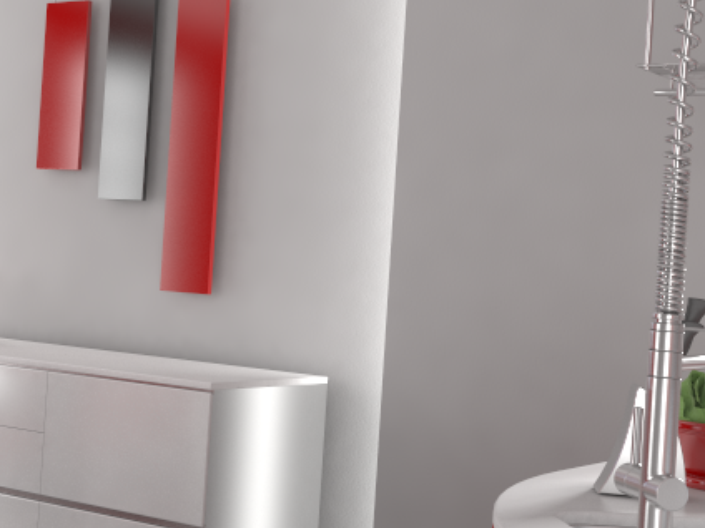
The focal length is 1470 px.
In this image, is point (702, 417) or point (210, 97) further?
point (210, 97)

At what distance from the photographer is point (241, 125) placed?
15.9ft

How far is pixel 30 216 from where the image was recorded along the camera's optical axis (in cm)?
529

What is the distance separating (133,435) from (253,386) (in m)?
0.37

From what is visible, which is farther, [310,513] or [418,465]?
[310,513]

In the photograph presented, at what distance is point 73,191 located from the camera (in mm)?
5193

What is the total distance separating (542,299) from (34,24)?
7.60 ft

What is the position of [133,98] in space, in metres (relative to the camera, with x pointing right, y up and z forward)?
(-0.75, 0.57, 4.99)

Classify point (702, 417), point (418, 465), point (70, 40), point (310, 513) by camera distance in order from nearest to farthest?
point (702, 417)
point (418, 465)
point (310, 513)
point (70, 40)

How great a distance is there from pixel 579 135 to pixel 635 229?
0.98 feet

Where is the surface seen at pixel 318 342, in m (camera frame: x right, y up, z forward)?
(-0.11, -0.25, 4.65)

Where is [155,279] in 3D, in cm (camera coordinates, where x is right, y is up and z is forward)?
(-67, -5, 499)

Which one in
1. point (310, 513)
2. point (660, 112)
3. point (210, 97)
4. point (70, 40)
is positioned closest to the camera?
point (660, 112)

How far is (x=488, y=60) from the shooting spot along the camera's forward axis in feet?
13.6

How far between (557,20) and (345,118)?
83 cm

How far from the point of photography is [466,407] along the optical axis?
4.16m

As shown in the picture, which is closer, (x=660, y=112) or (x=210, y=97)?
(x=660, y=112)

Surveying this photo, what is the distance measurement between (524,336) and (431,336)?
0.92 ft

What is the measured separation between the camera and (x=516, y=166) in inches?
162

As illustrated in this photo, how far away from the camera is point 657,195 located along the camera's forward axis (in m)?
3.91

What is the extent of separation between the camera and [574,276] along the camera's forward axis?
401 centimetres

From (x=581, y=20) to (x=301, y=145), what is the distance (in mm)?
1064

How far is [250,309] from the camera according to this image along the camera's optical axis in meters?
4.79
